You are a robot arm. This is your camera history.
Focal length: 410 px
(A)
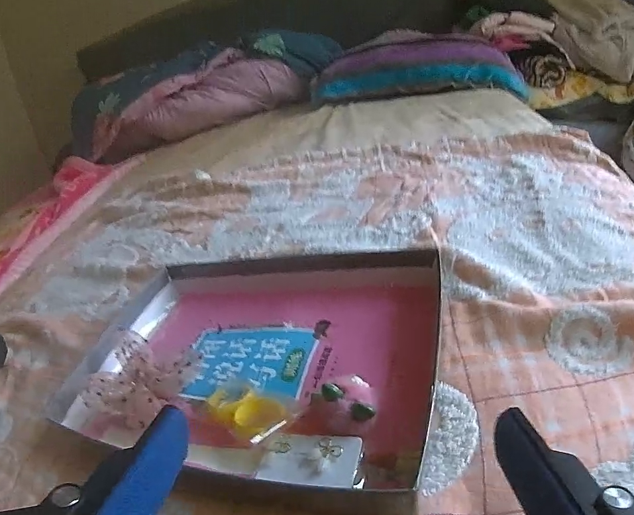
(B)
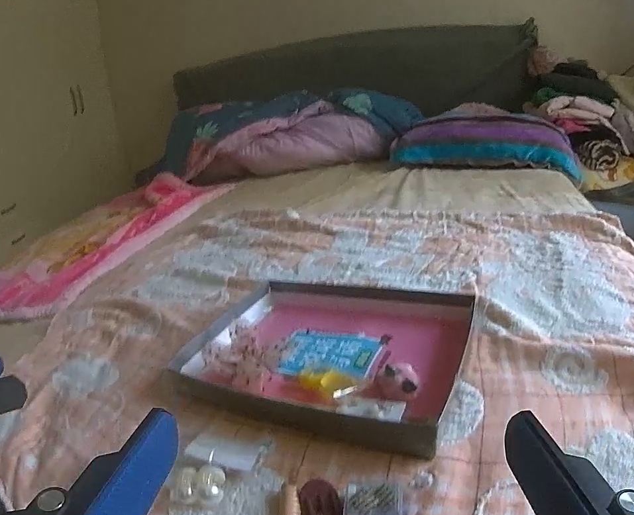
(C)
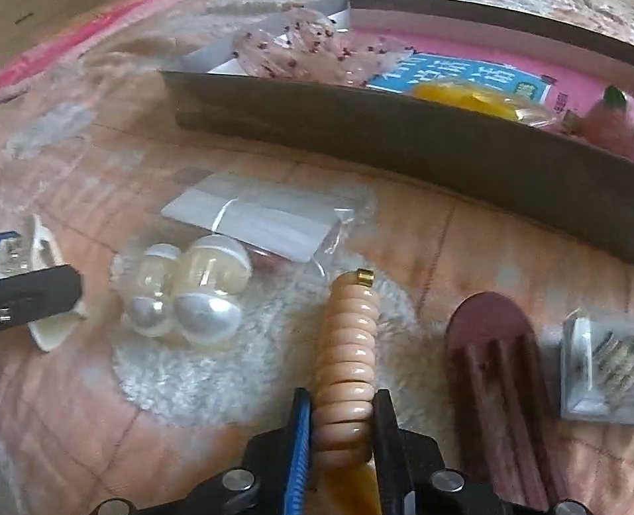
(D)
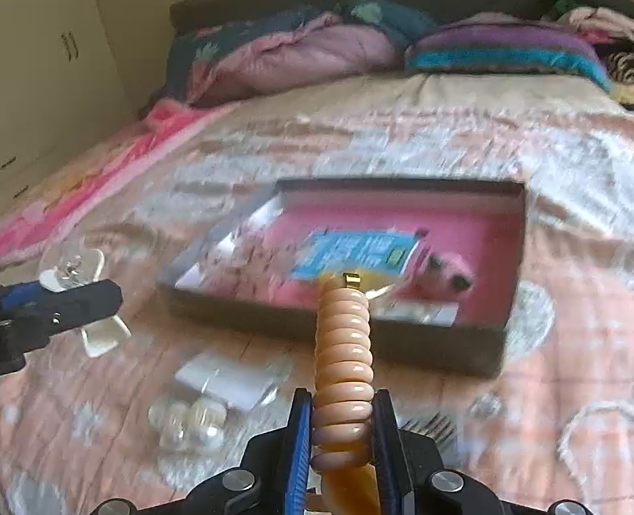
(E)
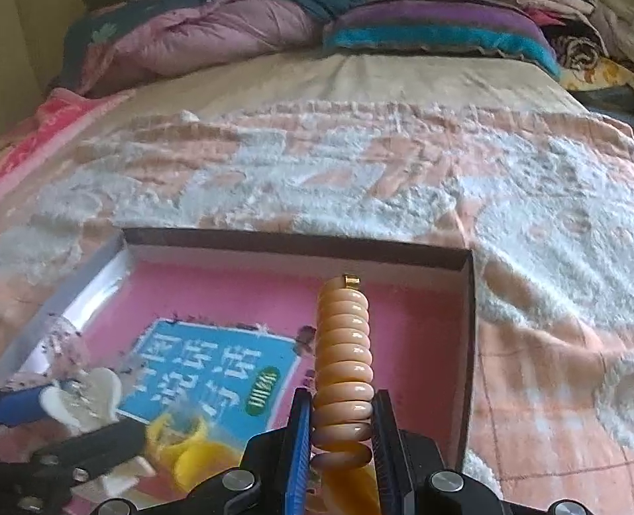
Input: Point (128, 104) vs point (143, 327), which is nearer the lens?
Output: point (143, 327)
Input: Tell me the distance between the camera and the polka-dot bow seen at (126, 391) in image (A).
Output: 0.292 metres
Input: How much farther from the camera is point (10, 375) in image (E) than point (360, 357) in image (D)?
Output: 0.112 metres
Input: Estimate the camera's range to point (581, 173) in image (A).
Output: 0.497 metres
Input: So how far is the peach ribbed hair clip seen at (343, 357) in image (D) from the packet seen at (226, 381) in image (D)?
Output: 0.179 metres
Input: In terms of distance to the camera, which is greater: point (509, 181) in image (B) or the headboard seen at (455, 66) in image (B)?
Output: the headboard seen at (455, 66) in image (B)
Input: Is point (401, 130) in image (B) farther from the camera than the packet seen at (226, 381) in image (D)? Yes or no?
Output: yes
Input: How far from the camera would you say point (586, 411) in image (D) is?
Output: 0.193 metres
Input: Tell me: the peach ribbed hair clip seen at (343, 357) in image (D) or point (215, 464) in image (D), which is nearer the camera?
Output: the peach ribbed hair clip seen at (343, 357) in image (D)
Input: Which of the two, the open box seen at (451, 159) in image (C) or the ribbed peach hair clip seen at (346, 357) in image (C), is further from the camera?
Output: the open box
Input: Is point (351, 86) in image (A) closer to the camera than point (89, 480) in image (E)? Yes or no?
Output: no
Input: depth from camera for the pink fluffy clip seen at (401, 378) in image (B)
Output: 0.353 metres
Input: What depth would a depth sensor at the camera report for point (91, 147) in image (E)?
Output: 0.654 metres
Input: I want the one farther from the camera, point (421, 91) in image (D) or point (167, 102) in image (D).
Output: point (167, 102) in image (D)
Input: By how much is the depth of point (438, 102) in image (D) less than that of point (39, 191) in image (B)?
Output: 1.366 metres
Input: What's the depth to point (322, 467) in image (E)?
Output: 0.097 metres
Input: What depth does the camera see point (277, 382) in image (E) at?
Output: 0.229 metres
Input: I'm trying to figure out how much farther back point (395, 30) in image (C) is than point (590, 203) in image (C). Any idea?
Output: 0.203 metres
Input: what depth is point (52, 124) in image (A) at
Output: 2.309 metres
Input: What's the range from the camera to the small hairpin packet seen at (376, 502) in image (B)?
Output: 0.263 metres
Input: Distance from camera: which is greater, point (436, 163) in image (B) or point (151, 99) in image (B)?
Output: point (151, 99) in image (B)
